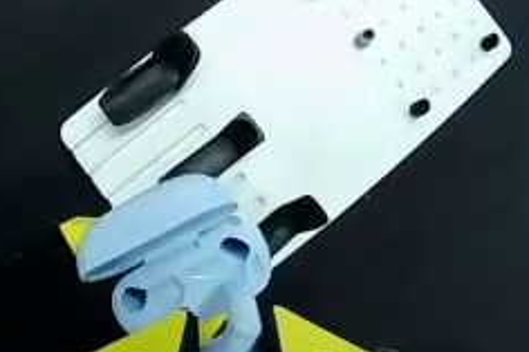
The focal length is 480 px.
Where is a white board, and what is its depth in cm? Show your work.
Position in the image: (285, 63)
Edge pixels: (221, 3), (365, 194)
Span in pixels = sqrt((365 - 221)**2 + (194 - 3)**2) = 239 px
True span ~ 15.9 cm
Distance from the camera = focal length * true span / span in pixels = 480 * 15.9 / 239 = 31.9 cm
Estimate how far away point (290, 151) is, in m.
0.302
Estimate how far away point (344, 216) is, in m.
0.307
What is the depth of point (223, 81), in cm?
30.3
